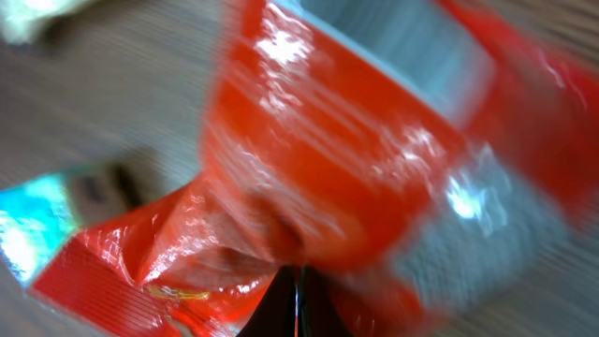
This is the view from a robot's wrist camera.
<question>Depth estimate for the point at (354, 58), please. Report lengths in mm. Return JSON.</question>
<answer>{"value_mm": 93}</answer>
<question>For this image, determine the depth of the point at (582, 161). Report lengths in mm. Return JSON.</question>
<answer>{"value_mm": 82}</answer>
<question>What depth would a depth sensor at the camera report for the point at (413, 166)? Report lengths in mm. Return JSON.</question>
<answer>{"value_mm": 91}</answer>
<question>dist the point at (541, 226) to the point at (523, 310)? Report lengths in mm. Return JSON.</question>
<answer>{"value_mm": 30}</answer>
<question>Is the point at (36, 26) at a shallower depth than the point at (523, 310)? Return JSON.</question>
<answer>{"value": false}</answer>
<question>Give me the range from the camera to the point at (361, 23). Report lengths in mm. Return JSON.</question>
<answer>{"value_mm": 91}</answer>
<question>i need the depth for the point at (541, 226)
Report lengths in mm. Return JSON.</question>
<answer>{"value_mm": 89}</answer>
